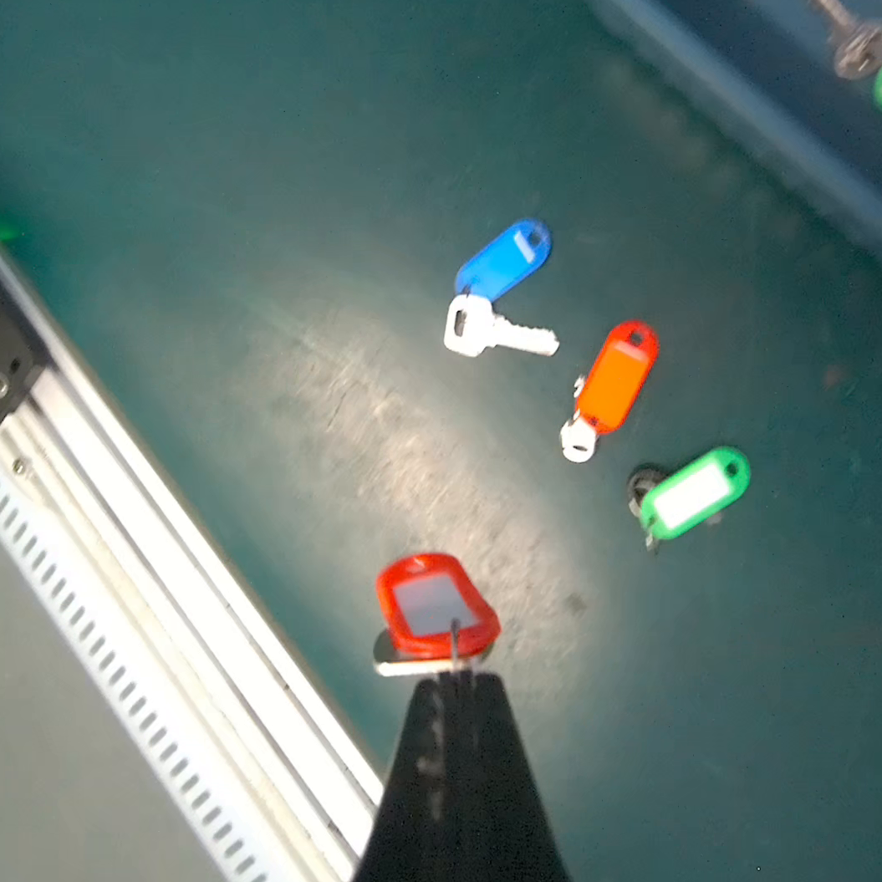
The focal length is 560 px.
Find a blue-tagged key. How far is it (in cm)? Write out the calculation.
Location: (519, 248)
Endpoints: (468, 292), (547, 229)
Size in the image = √((547 - 468)² + (292 - 229)²) = 101 px
Real size ≈ 4.4 cm
Distance = focal length × real size / size in the image = 560 × 4.4 / 101 = 24.4 cm
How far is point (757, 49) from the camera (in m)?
0.227
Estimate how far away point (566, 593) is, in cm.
27.0
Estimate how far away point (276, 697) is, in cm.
32.3
